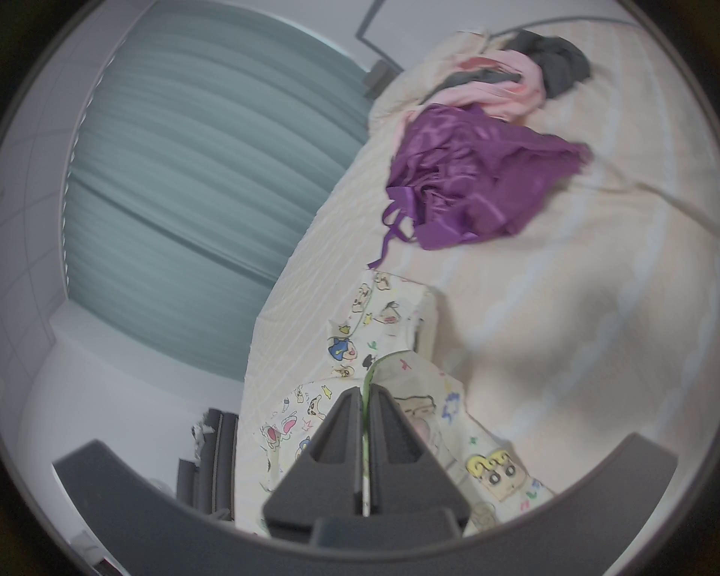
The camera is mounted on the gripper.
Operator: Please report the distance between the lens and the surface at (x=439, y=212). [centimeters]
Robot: I'd say 20.7 cm.
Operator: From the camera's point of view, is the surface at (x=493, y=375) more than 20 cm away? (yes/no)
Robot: no
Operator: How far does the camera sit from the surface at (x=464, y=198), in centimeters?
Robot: Roughly 16.0 cm.
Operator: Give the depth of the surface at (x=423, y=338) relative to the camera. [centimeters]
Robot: About 17.1 cm.
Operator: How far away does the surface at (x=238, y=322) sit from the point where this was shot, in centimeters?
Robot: About 163.9 cm from the camera.
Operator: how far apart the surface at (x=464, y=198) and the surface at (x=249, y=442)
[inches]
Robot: Just about 34.2 in.
